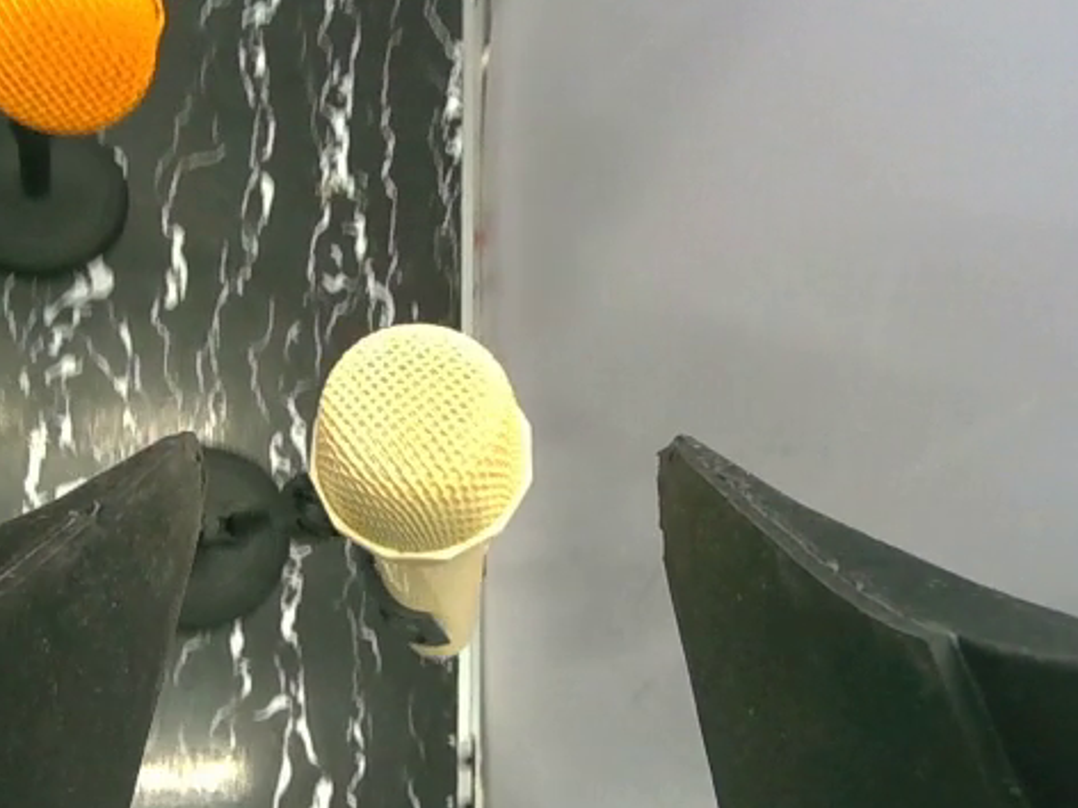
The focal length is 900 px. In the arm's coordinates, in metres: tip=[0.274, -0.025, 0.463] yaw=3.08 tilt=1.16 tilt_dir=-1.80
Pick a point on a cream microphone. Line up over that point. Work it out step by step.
Cream microphone: at (421, 434)
Spot straight below the gripper: (364, 475)
Error right in the picture ≈ 0.010 m
Error up in the picture ≈ 0.008 m
Picture right, in the arm's axes = (cos(yaw), sin(yaw)) = (cos(3.08), sin(3.08)) = (-0.998, 0.062)
Picture up, in the arm's axes = (-sin(yaw), cos(yaw)) = (-0.062, -0.998)
Move = error right × picture right + error up × picture up = 0.010 × (-0.998, 0.062) + 0.008 × (-0.062, -0.998) = (-0.010, -0.007) m
Goal = tip + move = (0.274, -0.025) + (-0.010, -0.007) = (0.264, -0.032) m
Length of the move = √((-0.010)² + (-0.007)²) = 0.012 m
Lined up before moving (within 0.02 m)? 0.012 < 0.02, so yes
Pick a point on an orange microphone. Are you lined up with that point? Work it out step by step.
Orange microphone: at (51, 5)
Spot straight below the gripper: (364, 475)
Error right in the picture ≈ -0.069 m
Error up in the picture ≈ 0.098 m
Picture right, in the arm's axes = (cos(yaw), sin(yaw)) = (cos(3.08), sin(3.08)) = (-0.998, 0.062)
Picture up, in the arm's axes = (-sin(yaw), cos(yaw)) = (-0.062, -0.998)
Move = error right × picture right + error up × picture up = -0.069 × (-0.998, 0.062) + 0.098 × (-0.062, -0.998) = (0.063, -0.102) m
Goal = tip + move = (0.274, -0.025) + (0.063, -0.102) = (0.337, -0.127) m
Length of the move = √(0.063² + (-0.102)²) = 0.120 m
Lined up (within 0.02 m)? 0.120 ≥ 0.02, so no
